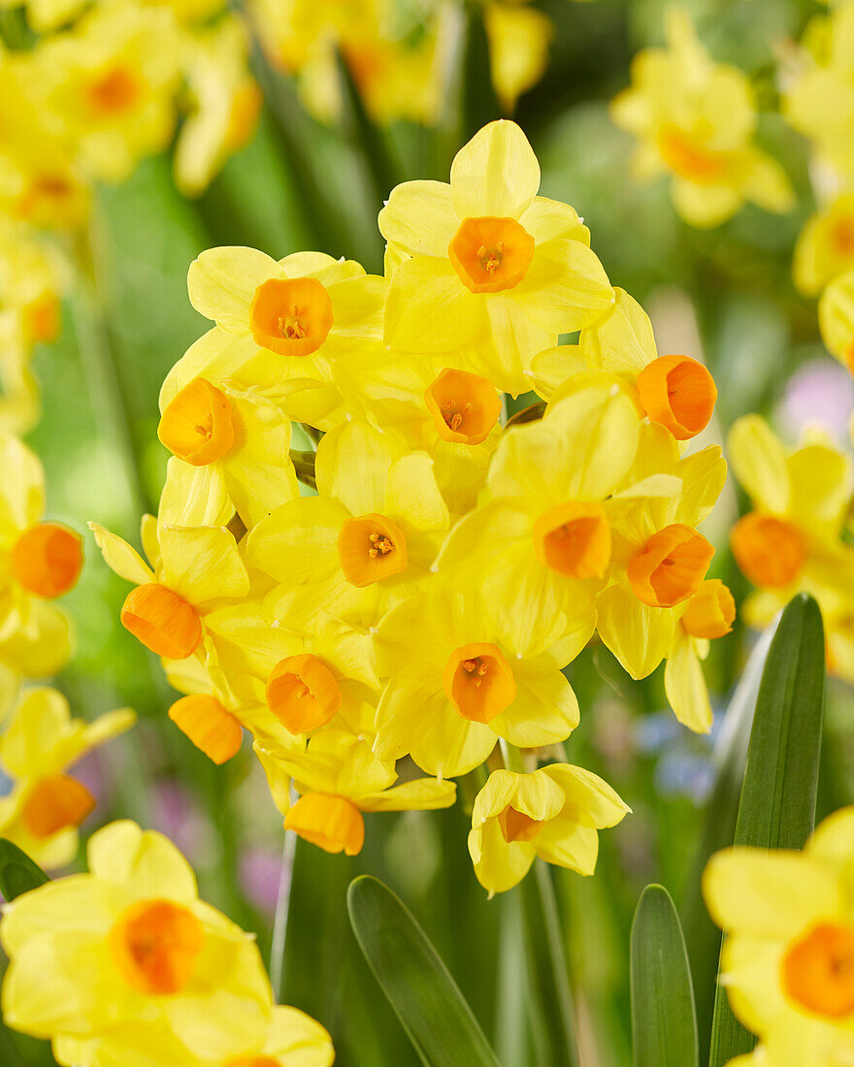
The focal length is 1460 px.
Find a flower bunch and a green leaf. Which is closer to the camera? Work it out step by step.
Flower bunch: at (428, 515), depth ≈ 20.8 cm
Green leaf: at (719, 835), depth ≈ 26.8 cm
Depths: 20.8 < 26.8
Closer: flower bunch
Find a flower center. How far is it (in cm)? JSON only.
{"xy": [157, 947], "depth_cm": 21.0}
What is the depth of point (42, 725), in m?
0.28
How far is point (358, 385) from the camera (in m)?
0.21
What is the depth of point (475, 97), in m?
0.33
